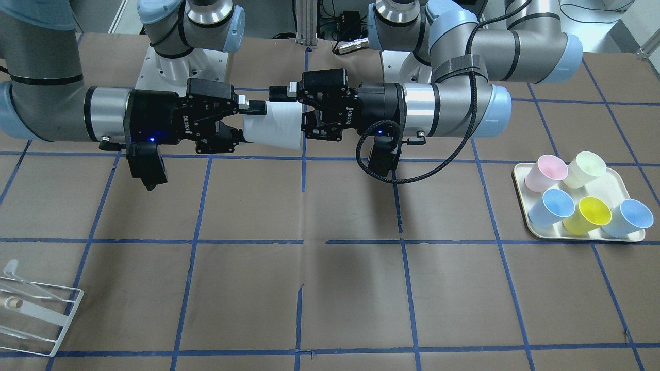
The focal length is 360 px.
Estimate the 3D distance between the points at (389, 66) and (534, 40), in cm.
65.9
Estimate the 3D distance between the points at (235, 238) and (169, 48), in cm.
55.0
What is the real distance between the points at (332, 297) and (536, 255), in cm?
50.1
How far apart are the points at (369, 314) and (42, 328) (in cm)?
67.5
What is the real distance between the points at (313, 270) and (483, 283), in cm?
39.4
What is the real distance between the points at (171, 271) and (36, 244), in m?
0.319
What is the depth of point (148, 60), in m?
1.102
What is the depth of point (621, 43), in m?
2.451
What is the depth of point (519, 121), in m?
1.077
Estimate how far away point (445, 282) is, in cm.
82.2
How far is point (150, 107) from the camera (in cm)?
47.8
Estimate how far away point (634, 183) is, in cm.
98.3
